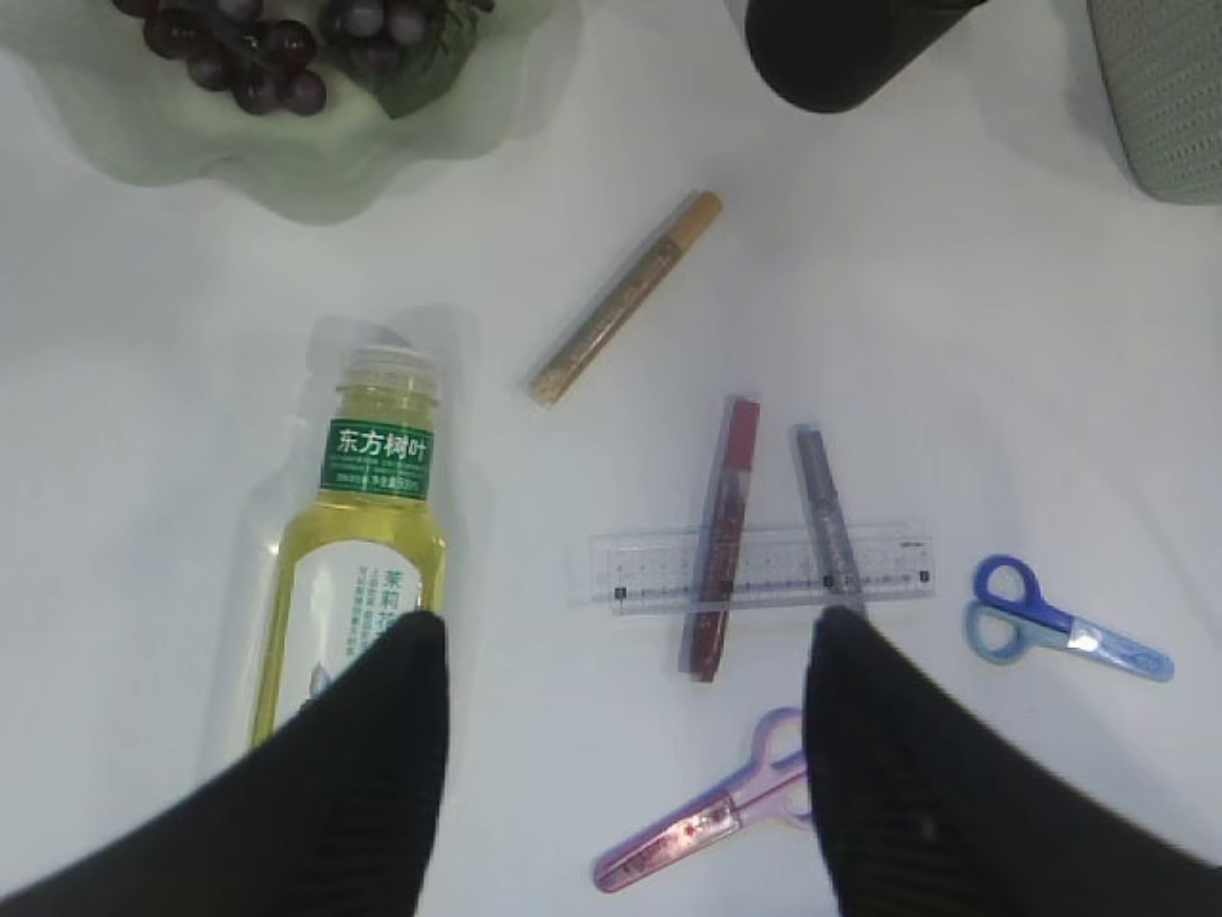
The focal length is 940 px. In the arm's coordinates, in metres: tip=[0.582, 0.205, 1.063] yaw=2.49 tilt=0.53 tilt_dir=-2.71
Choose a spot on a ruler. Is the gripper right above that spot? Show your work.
Ruler: pixel (642, 574)
Where the gripper would land: (445, 570)
Gap right in the image ≈ 0.093 m
Gap up in the image ≈ -0.005 m
Image right, in the arm's axes = (cos(yaw), sin(yaw)) = (cos(2.49), sin(2.49)) = (-0.795, 0.606)
Image up, in the arm's axes = (-sin(yaw), cos(yaw)) = (-0.606, -0.795)
Move = gap right × image right + gap up × image up = 0.093 × (-0.795, 0.606) + (-0.005) × (-0.606, -0.795) = (-0.071, 0.060) m
Target = tip + move = (0.582, 0.205) + (-0.071, 0.060) = (0.511, 0.265) m
Distance to move = √((-0.071)² + 0.060²) = 0.093 m
Lined up (within 0.02 m)? 0.093 ≥ 0.02, so no
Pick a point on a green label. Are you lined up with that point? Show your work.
Green label: pixel (384, 459)
Where the gripper would land: (445, 570)
Gap right in the image ≈ -0.024 m
Gap up in the image ≈ 0.041 m
Image right, in the arm's axes = (cos(yaw), sin(yaw)) = (cos(2.49), sin(2.49)) = (-0.795, 0.606)
Image up, in the arm's axes = (-sin(yaw), cos(yaw)) = (-0.606, -0.795)
Move = gap right × image right + gap up × image up = -0.024 × (-0.795, 0.606) + 0.041 × (-0.606, -0.795) = (-0.006, -0.047) m
Target = tip + move = (0.582, 0.205) + (-0.006, -0.047) = (0.576, 0.158) m
Distance to move = √((-0.006)² + (-0.047)²) = 0.047 m
Lined up (within 0.02 m)? 0.047 ≥ 0.02, so no
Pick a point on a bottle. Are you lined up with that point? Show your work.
Bottle: pixel (363, 553)
Where the gripper would land: (445, 570)
Gap right in the image ≈ -0.030 m
Gap up in the image ≈ 0.007 m
Image right, in the arm's axes = (cos(yaw), sin(yaw)) = (cos(2.49), sin(2.49)) = (-0.795, 0.606)
Image up, in the arm's axes = (-sin(yaw), cos(yaw)) = (-0.606, -0.795)
Move = gap right × image right + gap up × image up = -0.030 × (-0.795, 0.606) + 0.007 × (-0.606, -0.795) = (0.020, -0.024) m
Target = tip + move = (0.582, 0.205) + (0.020, -0.024) = (0.602, 0.181) m
Distance to move = √(0.020² + (-0.024)²) = 0.031 m
Lined up (within 0.02 m)? 0.031 ≥ 0.02, so no
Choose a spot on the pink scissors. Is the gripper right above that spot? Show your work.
Pink scissors: pixel (753, 793)
Where the gripper would land: (445, 570)
Gap right in the image ≈ 0.144 m
Gap up in the image ≈ -0.103 m
Image right, in the arm's axes = (cos(yaw), sin(yaw)) = (cos(2.49), sin(2.49)) = (-0.795, 0.606)
Image up, in the arm's axes = (-sin(yaw), cos(yaw)) = (-0.606, -0.795)
Move = gap right × image right + gap up × image up = 0.144 × (-0.795, 0.606) + (-0.103) × (-0.606, -0.795) = (-0.052, 0.169) m
Target = tip + move = (0.582, 0.205) + (-0.052, 0.169) = (0.530, 0.374) m
Distance to move = √((-0.052)² + 0.169²) = 0.177 m
Lined up (within 0.02 m)? 0.177 ≥ 0.02, so no
